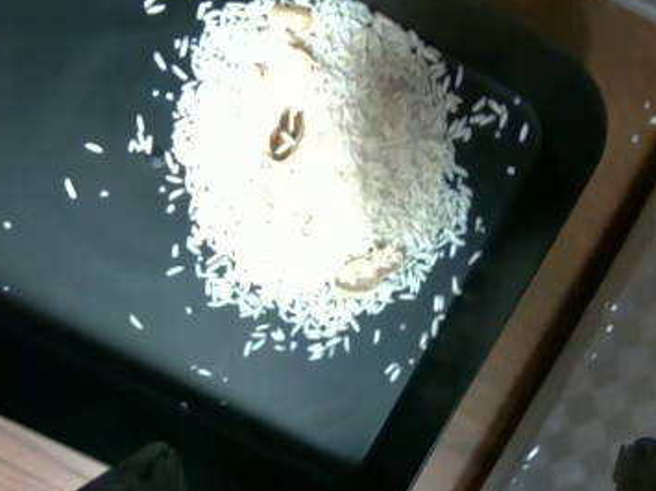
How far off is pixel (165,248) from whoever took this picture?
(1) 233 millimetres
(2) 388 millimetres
(1)
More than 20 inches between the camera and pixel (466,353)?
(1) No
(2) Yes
(1)
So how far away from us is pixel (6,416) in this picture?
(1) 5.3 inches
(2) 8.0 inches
(2)
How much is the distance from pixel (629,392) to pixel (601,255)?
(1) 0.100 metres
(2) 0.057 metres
(2)
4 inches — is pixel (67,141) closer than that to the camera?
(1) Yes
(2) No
(2)
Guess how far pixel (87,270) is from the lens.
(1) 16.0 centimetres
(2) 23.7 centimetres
(2)
